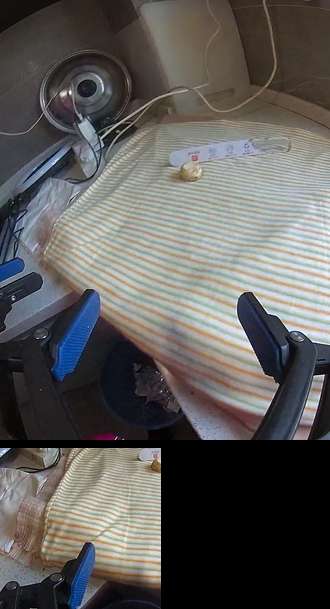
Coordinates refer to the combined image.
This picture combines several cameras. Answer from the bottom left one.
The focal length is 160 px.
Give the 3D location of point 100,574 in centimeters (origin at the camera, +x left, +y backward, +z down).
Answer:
(-2.3, -19.4, 5.7)

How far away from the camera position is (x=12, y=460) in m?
0.390

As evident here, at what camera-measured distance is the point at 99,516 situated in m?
0.238

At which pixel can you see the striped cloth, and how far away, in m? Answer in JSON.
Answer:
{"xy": [153, 509], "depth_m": 0.241}

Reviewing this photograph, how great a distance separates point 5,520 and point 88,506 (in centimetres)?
15.9

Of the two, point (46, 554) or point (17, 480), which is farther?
point (17, 480)

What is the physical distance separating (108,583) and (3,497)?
0.263 meters

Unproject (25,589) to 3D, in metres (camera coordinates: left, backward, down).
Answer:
(0.033, -0.083, 0.034)

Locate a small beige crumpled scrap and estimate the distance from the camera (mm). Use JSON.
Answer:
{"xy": [159, 465], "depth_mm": 276}

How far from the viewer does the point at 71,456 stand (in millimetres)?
341

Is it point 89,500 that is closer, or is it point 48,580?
point 48,580

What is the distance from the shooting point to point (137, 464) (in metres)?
0.303

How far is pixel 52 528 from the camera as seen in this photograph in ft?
0.735

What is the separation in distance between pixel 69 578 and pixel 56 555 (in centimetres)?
12.7

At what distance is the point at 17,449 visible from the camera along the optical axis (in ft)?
1.169

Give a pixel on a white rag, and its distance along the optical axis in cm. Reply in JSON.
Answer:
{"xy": [3, 501], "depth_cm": 30.4}

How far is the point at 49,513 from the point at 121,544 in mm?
114

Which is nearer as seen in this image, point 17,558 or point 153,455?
point 17,558

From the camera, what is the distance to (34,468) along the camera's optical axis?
357 millimetres

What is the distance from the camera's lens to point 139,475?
286 mm
